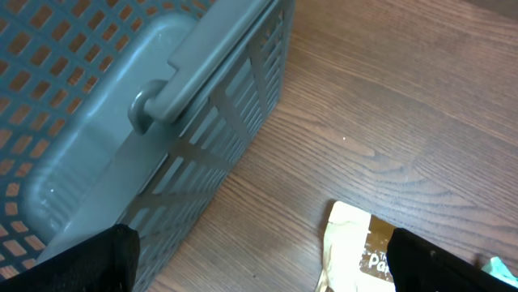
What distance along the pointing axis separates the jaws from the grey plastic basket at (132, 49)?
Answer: That'd be 0.343 m.
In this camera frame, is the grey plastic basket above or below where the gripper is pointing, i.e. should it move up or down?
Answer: Up, as the camera sees it.
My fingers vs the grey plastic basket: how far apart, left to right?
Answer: About 0.191 m left.
